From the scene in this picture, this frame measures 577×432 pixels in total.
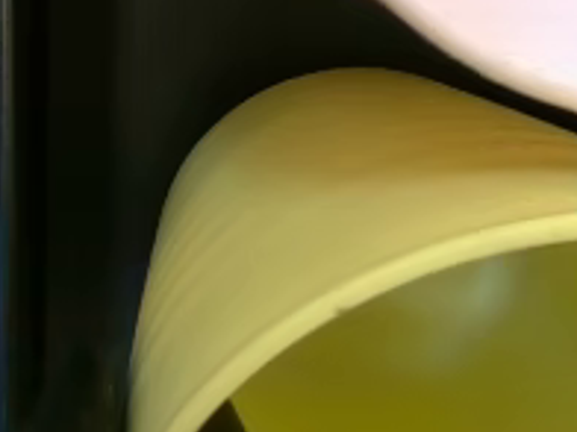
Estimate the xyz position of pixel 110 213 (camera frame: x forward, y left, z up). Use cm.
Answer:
(15.3, 2.9, 0.0)

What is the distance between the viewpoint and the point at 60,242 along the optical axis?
0.152 m

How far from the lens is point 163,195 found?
155mm

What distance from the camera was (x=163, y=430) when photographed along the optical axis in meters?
0.075

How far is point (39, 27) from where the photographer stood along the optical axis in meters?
0.140

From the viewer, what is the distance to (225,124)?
14.4cm

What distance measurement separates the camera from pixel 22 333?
0.155m

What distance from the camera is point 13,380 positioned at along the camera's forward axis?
157 mm

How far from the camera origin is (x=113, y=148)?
15.0 centimetres

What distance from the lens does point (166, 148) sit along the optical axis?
0.152 m
